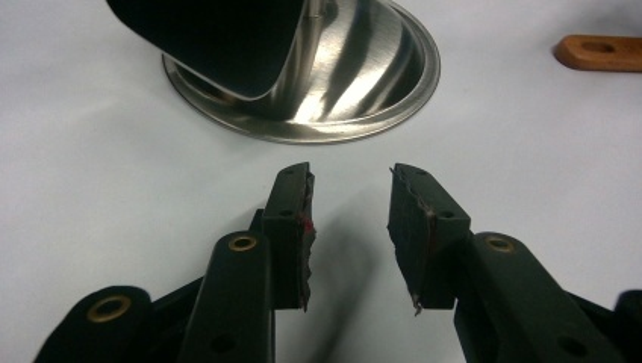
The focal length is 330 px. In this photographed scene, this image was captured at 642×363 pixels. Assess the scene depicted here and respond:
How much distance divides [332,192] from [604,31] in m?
0.246

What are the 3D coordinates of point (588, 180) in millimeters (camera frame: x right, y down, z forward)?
(121, 0, 147)

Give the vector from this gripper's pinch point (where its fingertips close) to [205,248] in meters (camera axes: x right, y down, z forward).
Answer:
(-0.052, 0.018, 0.006)

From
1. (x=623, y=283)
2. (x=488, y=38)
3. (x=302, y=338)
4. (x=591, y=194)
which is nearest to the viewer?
(x=302, y=338)

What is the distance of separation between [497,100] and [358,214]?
4.26 inches

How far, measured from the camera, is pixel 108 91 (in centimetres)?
15.7

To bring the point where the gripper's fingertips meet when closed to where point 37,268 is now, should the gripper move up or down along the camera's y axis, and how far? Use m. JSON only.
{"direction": "down", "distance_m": 0.022}

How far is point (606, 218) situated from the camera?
135 millimetres

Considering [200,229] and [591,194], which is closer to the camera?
[200,229]

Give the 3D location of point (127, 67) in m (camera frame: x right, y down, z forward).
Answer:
(-0.099, -0.059, 0.168)

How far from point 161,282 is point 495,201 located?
0.430 ft

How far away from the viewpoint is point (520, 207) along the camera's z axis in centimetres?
13.5

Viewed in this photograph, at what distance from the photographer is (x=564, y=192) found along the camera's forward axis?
14.1cm

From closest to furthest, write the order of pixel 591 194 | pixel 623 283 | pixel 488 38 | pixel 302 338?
pixel 302 338
pixel 623 283
pixel 591 194
pixel 488 38

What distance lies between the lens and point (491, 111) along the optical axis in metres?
0.169

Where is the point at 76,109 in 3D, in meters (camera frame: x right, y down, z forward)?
(-0.111, -0.033, 0.148)

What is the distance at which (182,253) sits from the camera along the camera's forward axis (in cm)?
11.4

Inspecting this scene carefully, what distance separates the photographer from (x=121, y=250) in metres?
0.112

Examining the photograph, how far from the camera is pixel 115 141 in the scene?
0.457 feet

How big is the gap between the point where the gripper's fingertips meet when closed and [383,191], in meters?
0.030

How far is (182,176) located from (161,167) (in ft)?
0.034

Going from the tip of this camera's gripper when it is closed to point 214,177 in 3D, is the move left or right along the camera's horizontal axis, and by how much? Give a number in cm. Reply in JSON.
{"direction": "left", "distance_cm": 5.3}

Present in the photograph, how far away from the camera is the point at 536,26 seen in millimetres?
224

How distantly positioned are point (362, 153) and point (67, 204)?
11.8 centimetres

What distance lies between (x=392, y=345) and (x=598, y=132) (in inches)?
6.13

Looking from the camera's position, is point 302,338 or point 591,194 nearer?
point 302,338
